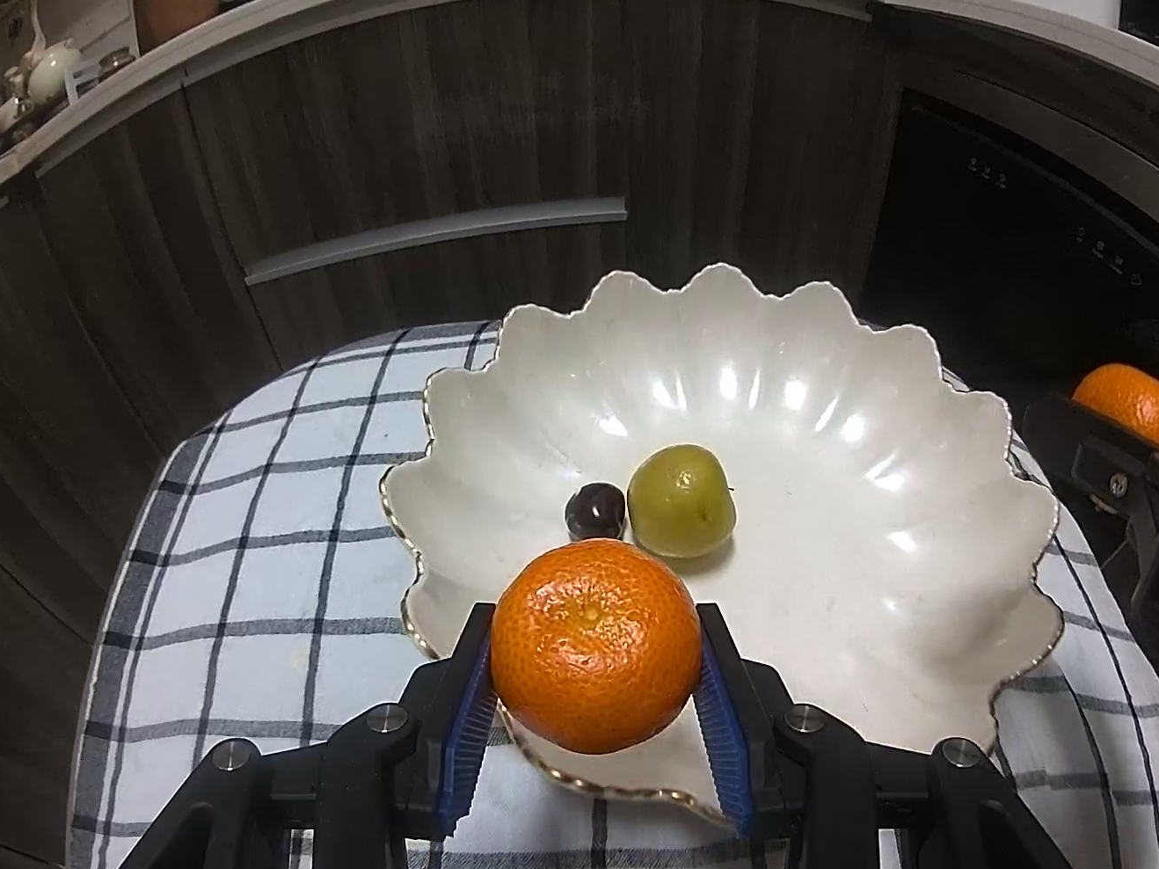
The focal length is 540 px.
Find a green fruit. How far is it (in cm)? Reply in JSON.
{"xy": [681, 498], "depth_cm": 21.1}
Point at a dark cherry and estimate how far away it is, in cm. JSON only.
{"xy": [598, 506], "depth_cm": 23.5}
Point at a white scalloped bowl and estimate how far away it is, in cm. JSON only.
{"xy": [876, 570], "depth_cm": 22.9}
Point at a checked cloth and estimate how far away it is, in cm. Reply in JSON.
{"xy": [266, 573], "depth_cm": 24.4}
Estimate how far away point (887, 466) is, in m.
0.257
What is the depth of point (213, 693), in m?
0.198
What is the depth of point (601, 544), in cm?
10.9
